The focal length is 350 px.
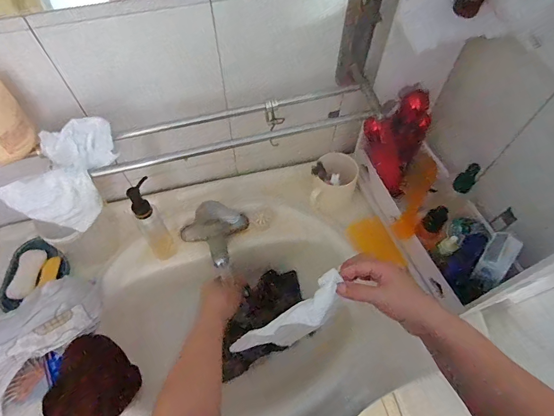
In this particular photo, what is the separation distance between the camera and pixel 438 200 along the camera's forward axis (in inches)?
24.87

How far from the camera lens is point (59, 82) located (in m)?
0.449

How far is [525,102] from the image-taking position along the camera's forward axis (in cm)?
47.1

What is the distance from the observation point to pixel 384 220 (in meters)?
0.654

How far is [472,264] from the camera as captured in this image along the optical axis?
0.518 metres

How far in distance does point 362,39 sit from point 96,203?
43.2cm

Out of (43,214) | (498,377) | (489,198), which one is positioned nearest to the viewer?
(498,377)

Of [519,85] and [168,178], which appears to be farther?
[168,178]

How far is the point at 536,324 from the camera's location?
1.851ft

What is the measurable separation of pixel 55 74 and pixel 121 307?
14.07 inches

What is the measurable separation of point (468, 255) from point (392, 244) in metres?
0.138

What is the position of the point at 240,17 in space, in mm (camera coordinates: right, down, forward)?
(-48, -250, 465)

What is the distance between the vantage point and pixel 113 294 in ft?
1.897

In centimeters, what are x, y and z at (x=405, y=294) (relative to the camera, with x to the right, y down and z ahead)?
(15.0, 10.1, 41.4)

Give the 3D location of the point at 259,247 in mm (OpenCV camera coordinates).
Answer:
(-34, 79, 707)

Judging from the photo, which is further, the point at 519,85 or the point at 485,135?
the point at 485,135

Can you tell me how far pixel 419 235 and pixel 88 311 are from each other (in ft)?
1.744

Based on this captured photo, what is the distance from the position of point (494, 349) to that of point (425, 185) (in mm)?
317

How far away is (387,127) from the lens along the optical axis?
0.590 meters

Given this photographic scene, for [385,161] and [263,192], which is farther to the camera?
[263,192]

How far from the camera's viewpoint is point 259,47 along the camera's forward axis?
50.1 cm

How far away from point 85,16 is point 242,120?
267mm

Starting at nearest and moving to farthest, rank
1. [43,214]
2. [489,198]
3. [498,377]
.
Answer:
[498,377]
[43,214]
[489,198]
